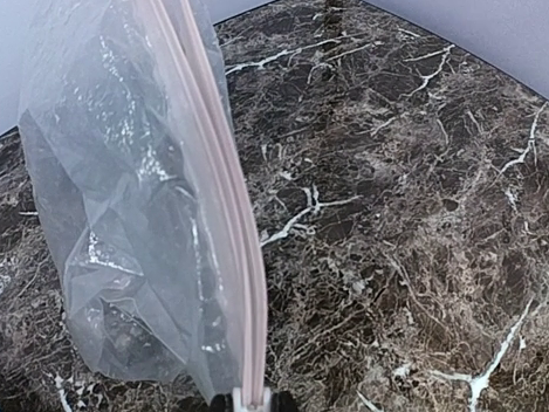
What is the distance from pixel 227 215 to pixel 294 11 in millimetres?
631

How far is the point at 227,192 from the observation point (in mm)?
96

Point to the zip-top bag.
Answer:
(119, 206)

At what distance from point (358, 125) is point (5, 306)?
1.385 ft

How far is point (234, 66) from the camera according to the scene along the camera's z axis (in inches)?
20.82

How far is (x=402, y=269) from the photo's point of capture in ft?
1.105

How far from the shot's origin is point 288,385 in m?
0.281

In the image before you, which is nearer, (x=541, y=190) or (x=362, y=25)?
(x=541, y=190)

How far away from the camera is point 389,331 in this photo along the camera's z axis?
304 millimetres

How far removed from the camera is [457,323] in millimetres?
304

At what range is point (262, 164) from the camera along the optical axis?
1.364 feet

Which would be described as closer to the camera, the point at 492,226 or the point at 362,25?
the point at 492,226

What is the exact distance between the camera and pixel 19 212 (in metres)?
0.386

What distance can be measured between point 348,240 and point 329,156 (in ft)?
0.342

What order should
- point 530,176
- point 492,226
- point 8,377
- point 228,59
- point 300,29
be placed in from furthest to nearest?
point 300,29 → point 228,59 → point 530,176 → point 492,226 → point 8,377

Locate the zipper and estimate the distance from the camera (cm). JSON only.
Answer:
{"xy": [222, 189], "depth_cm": 9.6}

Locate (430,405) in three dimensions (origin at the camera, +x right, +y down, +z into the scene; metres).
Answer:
(0.120, 0.151, 0.265)

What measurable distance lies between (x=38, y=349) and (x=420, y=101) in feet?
1.650

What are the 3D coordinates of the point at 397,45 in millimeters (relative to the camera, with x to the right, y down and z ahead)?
(190, -242, 558)
